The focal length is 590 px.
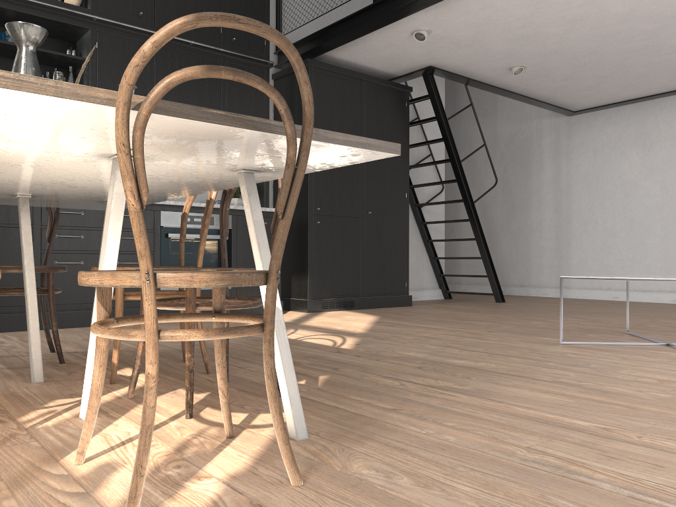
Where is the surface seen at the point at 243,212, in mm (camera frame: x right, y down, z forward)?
(-809, -398, 5033)

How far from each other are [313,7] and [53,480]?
5.94 meters

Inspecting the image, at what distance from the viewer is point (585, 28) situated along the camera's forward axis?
196 inches

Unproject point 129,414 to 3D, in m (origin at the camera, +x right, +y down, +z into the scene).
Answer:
(-0.64, 0.48, 1.80)

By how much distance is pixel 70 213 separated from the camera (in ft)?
13.6

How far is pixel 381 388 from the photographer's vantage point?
219cm

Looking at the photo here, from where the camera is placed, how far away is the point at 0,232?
386cm

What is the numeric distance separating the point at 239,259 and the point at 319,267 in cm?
87

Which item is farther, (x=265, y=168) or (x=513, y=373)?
(x=513, y=373)

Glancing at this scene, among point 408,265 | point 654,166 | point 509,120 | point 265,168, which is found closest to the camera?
point 265,168

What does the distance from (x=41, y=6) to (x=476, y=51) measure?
3672 millimetres

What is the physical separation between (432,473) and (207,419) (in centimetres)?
75

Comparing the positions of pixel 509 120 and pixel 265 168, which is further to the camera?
pixel 509 120

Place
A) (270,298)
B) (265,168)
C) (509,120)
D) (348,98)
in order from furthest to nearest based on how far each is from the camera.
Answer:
(509,120)
(348,98)
(265,168)
(270,298)

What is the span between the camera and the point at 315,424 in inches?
66.7

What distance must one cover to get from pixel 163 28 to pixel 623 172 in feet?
24.4

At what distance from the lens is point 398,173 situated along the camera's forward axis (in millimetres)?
6219

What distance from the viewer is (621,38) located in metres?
5.19

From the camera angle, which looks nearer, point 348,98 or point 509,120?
point 348,98

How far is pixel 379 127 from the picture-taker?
6046mm

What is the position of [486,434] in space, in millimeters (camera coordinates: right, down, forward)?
(406, 483, 1603)

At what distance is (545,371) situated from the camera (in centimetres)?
253

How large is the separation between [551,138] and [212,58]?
5055 millimetres
